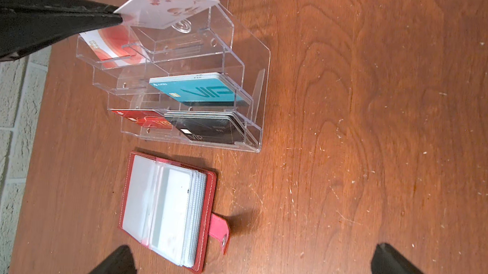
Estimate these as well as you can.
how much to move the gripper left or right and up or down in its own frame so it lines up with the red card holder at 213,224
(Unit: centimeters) You'd move 4.1 centimeters left and 12.7 centimeters down.
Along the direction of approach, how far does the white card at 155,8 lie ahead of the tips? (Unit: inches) 5.0 inches more.
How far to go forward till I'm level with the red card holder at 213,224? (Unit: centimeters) About 12.7 centimeters, forward only.
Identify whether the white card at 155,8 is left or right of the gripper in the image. Left!
